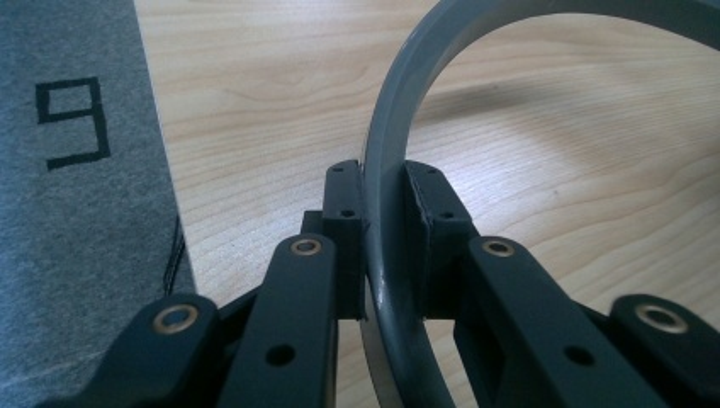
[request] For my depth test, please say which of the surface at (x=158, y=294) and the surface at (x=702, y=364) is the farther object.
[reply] surface at (x=158, y=294)
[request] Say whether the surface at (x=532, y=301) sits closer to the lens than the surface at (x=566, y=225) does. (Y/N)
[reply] Y
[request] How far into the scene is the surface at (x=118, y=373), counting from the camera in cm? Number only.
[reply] 5
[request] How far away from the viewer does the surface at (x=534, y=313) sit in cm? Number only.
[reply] 6
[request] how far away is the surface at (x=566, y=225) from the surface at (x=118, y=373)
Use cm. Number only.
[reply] 20
